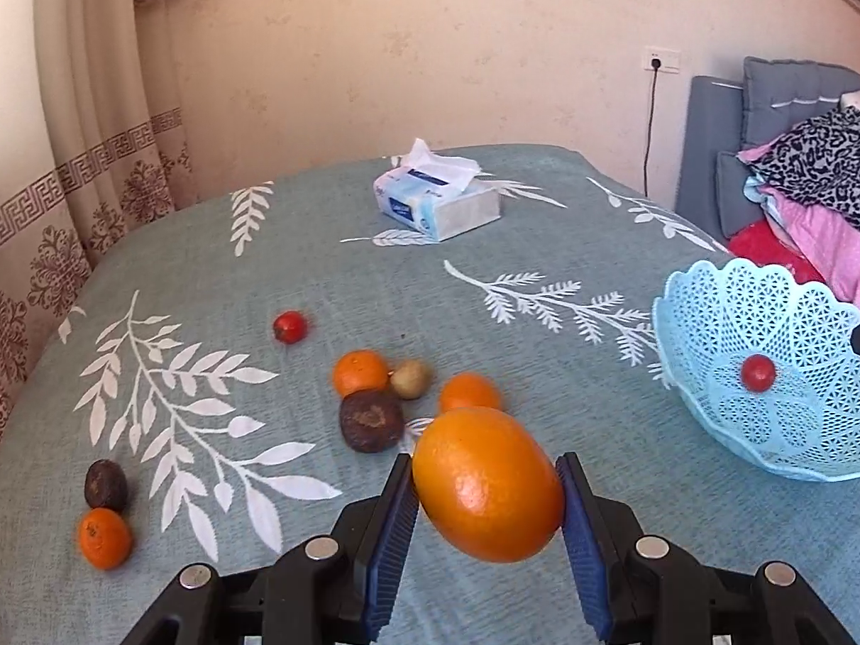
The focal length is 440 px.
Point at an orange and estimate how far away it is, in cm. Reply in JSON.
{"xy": [489, 485], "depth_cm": 9.6}
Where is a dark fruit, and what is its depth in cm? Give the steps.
Position in the image: (370, 415)
Opposite edges: (365, 389), (377, 451)
Span in pixels = √((377 − 365)² + (451 − 389)²) = 63 px
Physical span ≈ 3.8 cm
Depth = focal length × physical span / span in pixels = 440 × 3.8 / 63 = 26.5 cm
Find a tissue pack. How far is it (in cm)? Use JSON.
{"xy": [441, 210], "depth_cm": 42.9}
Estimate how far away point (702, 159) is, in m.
1.399
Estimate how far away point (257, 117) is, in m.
0.930
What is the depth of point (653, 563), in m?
0.068
